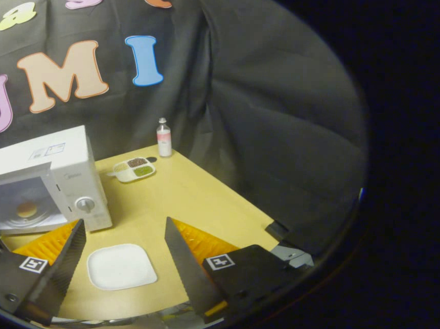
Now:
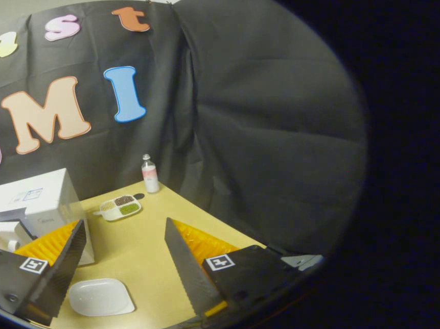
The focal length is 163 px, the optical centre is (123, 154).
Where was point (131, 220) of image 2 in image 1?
[146, 182]
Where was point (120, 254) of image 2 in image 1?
[137, 217]
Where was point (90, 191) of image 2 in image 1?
[103, 151]
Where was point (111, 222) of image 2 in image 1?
[125, 184]
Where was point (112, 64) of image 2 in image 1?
[133, 32]
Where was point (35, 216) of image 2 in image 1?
[59, 172]
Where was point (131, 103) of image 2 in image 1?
[150, 69]
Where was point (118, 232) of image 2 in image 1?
[133, 194]
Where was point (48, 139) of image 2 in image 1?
[64, 98]
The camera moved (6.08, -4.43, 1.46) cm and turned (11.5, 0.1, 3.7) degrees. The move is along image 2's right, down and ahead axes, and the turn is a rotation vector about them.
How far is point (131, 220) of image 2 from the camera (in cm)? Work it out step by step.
Same point in image 1: (146, 182)
Lens distortion: too large to triangulate
Estimated depth ~ 54.2 cm
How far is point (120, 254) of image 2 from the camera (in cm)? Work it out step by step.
Same point in image 1: (137, 217)
Lens distortion: too large to triangulate
Estimated depth ~ 38.5 cm
